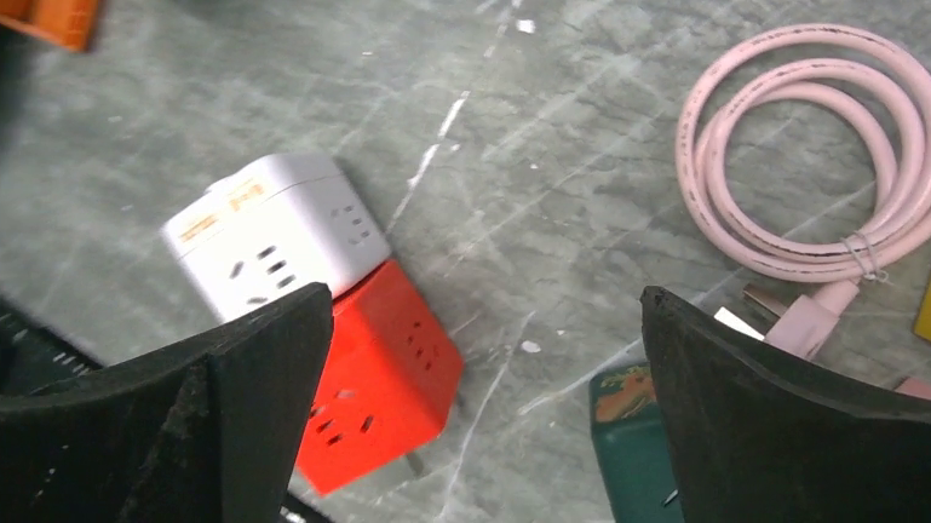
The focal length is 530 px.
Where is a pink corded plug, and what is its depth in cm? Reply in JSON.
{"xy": [913, 211], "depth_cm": 18.8}
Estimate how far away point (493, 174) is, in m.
0.236
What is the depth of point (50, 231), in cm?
27.2
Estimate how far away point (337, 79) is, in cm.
24.2
